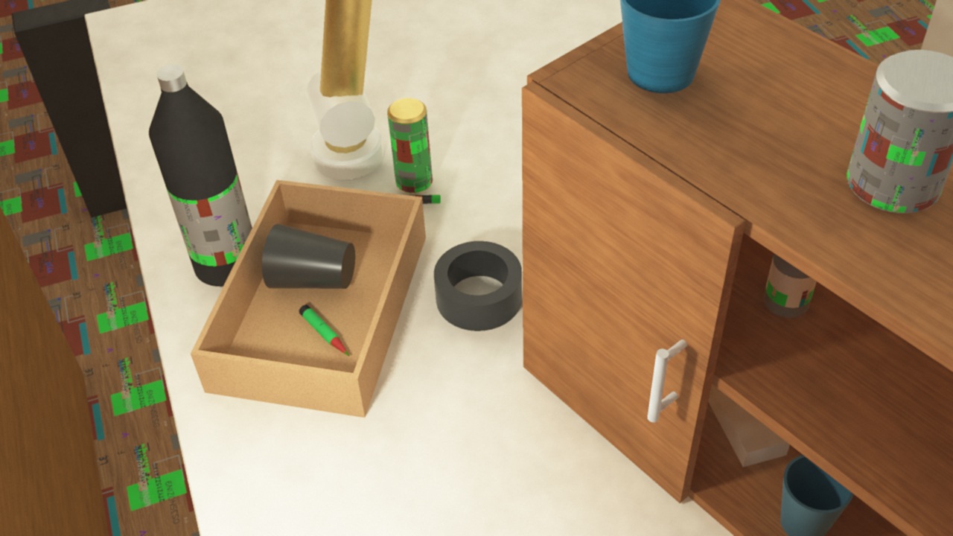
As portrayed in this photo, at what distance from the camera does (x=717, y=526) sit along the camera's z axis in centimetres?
113.9

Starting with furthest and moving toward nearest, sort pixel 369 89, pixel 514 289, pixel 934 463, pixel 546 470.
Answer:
pixel 369 89, pixel 514 289, pixel 546 470, pixel 934 463

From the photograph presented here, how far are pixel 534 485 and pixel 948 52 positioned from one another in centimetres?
156.2

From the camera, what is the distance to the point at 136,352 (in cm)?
248.9

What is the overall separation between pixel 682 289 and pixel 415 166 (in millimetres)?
604

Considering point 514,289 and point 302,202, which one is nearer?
point 514,289

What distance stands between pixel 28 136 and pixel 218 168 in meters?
2.03

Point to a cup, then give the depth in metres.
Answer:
[813,496], 1.121 metres

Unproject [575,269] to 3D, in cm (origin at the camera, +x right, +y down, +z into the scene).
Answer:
(10.0, 0.2, 107.6)

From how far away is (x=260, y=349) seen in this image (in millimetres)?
1323

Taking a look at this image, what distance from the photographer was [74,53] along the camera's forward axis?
246.6cm

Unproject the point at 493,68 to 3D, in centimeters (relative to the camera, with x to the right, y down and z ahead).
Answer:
(2.8, -31.8, 170.3)

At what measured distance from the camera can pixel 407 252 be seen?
4.447ft

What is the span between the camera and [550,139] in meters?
0.99

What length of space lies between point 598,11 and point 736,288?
85.4 centimetres

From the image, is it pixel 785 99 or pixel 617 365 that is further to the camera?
pixel 617 365

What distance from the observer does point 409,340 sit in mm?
1328

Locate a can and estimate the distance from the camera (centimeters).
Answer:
(410, 145), 144.0 centimeters

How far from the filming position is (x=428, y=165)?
4.872 ft
